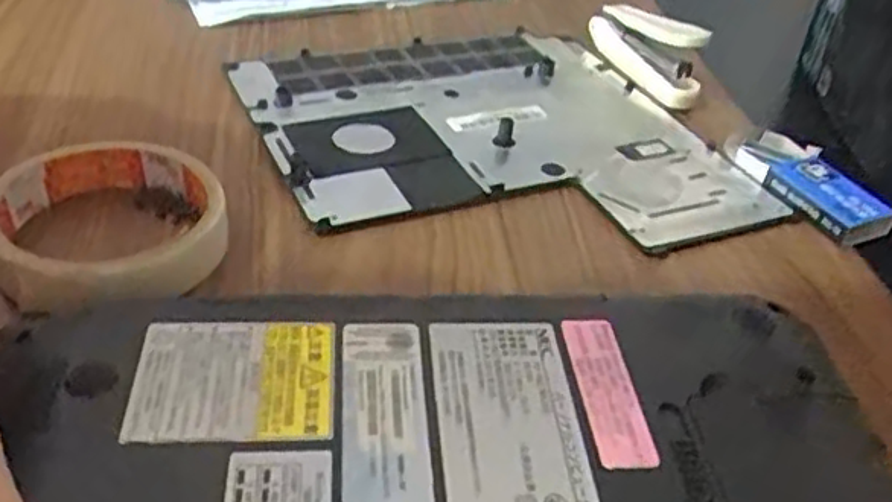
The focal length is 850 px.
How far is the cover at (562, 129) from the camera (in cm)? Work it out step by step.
Opposite edges: (279, 172), (785, 204)
Physical size ≈ 26.1 cm
Apparent size = √((785 − 279)² + (204 − 172)²) = 507 px
Distance from the camera = focal length × physical size / apparent size = 850 × 26.1 / 507 = 43.8 cm
